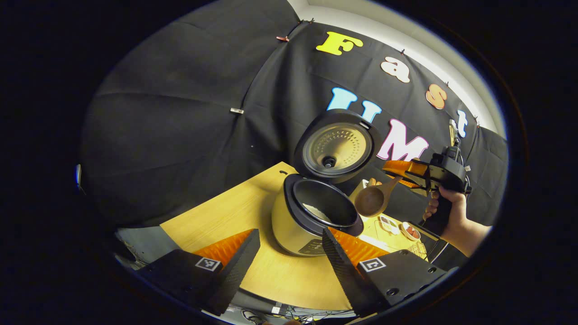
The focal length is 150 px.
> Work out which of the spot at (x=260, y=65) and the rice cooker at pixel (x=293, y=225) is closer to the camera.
The rice cooker at pixel (x=293, y=225) sits closer.
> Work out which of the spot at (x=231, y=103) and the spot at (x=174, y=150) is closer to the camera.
The spot at (x=174, y=150) sits closer.
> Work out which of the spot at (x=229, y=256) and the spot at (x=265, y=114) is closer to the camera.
The spot at (x=229, y=256) sits closer.
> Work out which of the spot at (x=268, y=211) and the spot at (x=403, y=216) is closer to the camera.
The spot at (x=268, y=211) sits closer.
